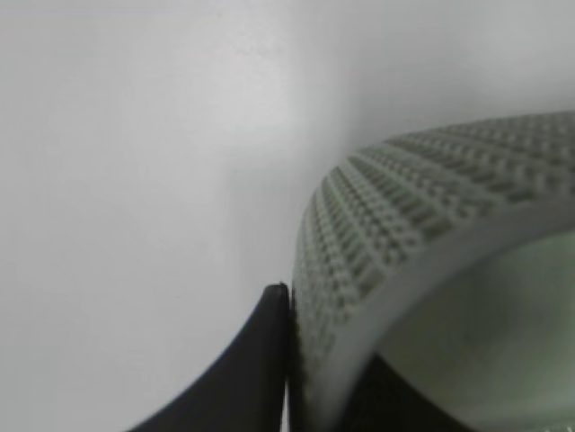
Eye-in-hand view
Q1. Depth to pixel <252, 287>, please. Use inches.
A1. 9.4

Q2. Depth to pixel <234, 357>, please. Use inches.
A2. 3.2

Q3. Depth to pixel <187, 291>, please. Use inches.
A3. 9.6

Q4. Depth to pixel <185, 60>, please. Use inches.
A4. 8.4

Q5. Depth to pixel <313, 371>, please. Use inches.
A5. 3.2

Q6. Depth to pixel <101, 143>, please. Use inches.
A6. 9.0

